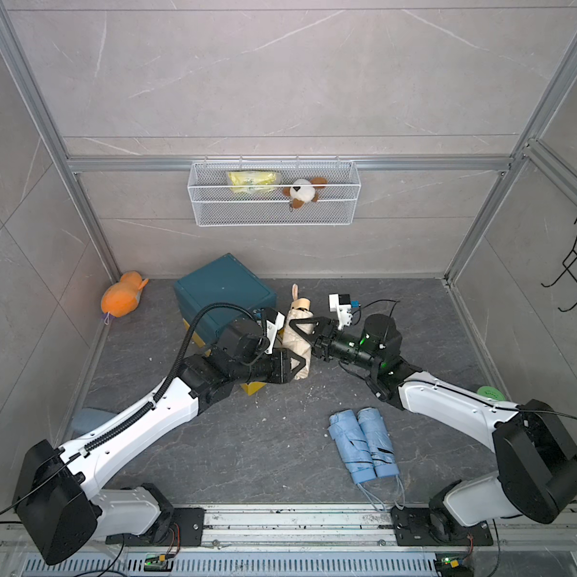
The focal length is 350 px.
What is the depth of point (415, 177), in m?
0.99
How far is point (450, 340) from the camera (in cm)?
106.6
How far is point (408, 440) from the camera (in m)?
0.88
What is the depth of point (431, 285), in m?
1.22
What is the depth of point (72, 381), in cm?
101.6
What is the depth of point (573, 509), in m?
0.78
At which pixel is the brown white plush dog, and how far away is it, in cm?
(300, 192), 87.0 cm
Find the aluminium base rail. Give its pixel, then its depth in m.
(346, 541), 0.746 m
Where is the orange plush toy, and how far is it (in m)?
(119, 300), 1.076 m
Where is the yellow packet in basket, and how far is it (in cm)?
(251, 183), 85.3 cm
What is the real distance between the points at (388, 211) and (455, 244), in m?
0.30
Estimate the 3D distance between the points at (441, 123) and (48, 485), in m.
1.08
